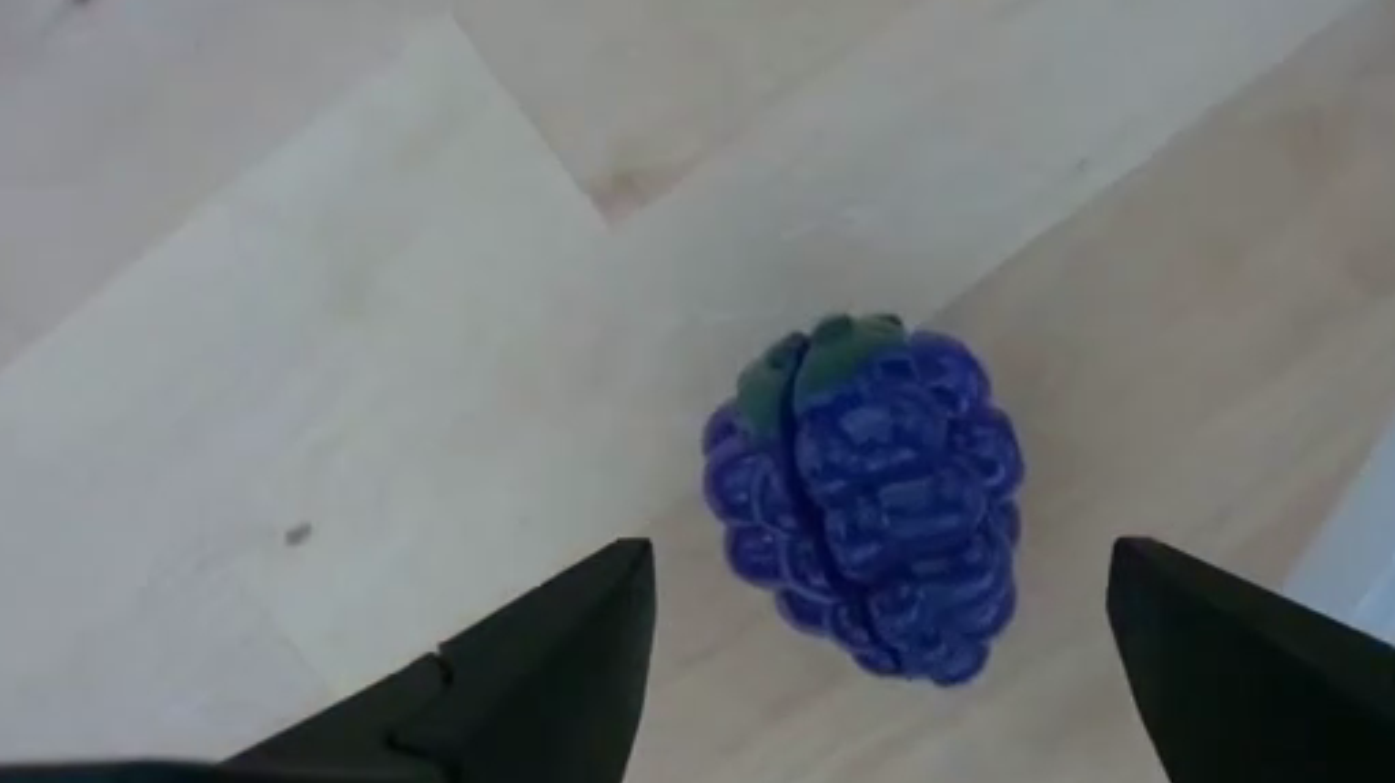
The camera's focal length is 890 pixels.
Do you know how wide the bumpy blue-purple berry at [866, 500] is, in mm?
~46 mm
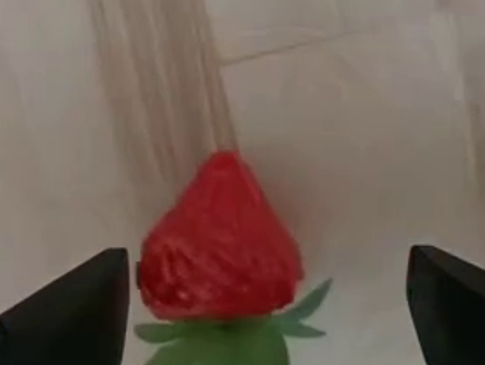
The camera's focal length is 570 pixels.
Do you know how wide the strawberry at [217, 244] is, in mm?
~29 mm
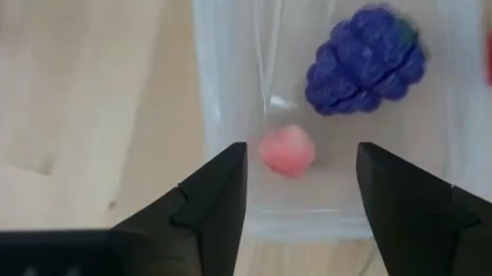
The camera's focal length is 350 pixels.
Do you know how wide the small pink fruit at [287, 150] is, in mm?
~29 mm
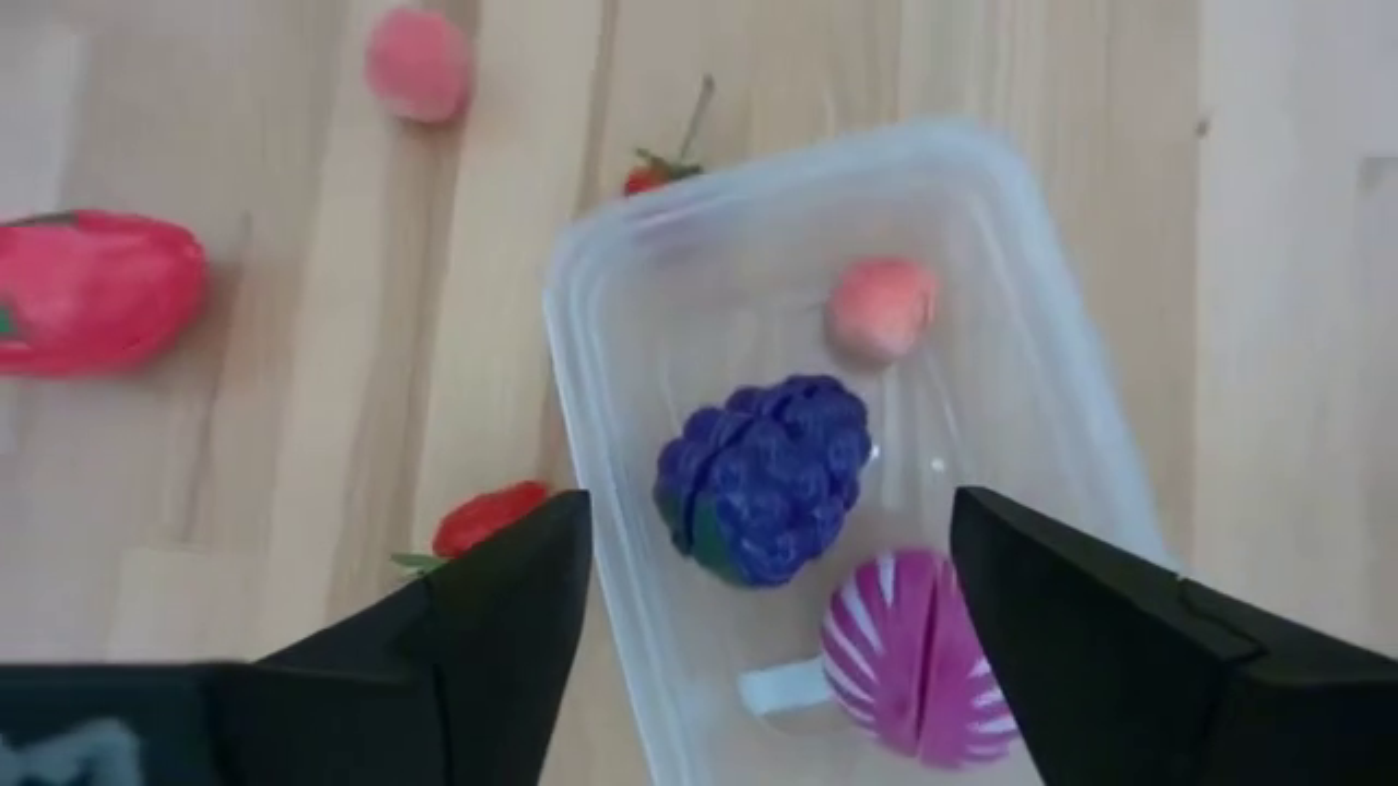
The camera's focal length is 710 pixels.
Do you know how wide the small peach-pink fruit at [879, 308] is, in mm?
~29 mm
